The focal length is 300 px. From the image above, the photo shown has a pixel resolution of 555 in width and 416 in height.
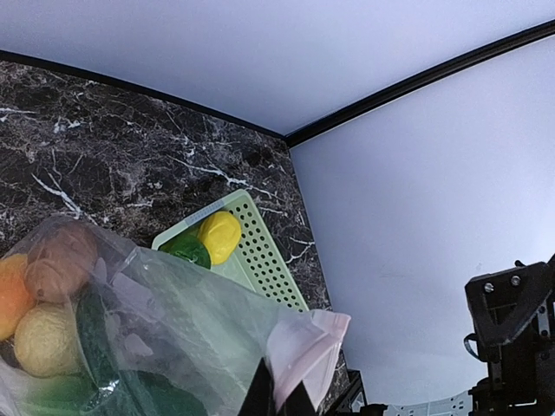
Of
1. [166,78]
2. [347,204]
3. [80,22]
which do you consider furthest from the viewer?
[347,204]

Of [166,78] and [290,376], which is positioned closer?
[290,376]

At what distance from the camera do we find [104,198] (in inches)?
13.82

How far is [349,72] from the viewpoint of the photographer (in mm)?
616

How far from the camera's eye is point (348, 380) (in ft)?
2.294

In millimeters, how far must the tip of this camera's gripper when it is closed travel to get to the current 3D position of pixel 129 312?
215

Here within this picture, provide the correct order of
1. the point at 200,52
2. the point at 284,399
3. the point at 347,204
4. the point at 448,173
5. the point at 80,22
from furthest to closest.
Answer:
the point at 347,204, the point at 448,173, the point at 200,52, the point at 80,22, the point at 284,399

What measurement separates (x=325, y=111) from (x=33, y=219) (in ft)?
2.384

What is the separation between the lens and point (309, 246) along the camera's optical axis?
0.750m

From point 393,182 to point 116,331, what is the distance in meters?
0.706

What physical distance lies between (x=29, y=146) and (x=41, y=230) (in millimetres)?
112

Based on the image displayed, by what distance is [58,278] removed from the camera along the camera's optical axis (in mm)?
228

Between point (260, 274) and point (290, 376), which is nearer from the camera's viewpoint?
point (290, 376)

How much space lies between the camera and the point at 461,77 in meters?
0.618

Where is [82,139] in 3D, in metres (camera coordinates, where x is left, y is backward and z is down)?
(0.256, -0.344, -0.096)

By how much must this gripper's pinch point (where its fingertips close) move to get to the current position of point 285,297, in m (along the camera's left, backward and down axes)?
(-0.025, -0.416, 0.102)

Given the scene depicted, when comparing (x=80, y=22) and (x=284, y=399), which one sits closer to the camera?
(x=284, y=399)

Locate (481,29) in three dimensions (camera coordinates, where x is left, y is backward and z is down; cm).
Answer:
(-50.2, -49.0, -42.5)

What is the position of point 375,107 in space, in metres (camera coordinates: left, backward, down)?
(-0.294, -0.758, -0.281)

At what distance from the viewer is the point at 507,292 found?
154mm

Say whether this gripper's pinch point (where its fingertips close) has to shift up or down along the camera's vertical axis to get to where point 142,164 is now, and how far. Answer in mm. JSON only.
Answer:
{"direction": "up", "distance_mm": 122}

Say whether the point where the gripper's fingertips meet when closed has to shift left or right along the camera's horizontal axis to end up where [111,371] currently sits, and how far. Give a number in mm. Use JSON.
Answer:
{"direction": "left", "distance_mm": 148}

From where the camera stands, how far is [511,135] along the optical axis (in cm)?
55.0

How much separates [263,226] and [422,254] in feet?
1.505

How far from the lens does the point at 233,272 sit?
50.0 centimetres

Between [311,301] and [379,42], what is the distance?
1.960ft

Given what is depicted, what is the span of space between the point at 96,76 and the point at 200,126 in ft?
0.736
